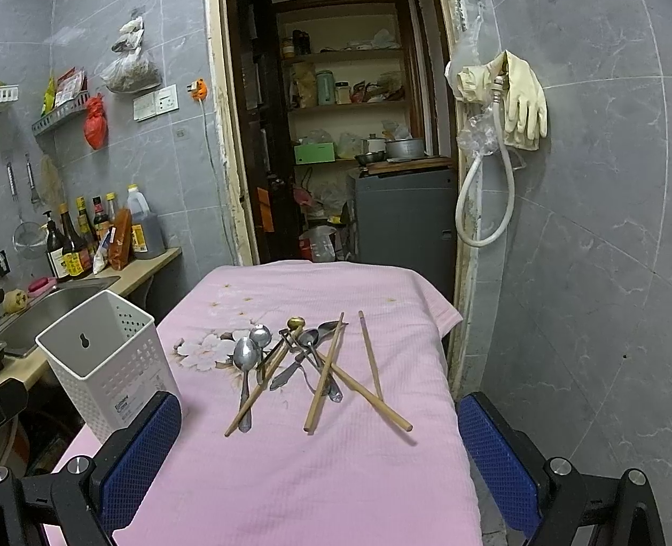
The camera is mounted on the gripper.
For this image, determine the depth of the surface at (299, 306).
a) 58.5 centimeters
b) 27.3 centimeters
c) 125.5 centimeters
a

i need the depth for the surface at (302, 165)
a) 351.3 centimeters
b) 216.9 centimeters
b

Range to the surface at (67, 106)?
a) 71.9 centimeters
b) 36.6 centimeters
a

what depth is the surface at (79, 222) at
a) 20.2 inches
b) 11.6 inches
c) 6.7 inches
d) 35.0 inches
d

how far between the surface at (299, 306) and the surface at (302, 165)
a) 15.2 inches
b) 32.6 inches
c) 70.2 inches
c

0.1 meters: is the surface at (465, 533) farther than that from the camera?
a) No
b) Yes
b

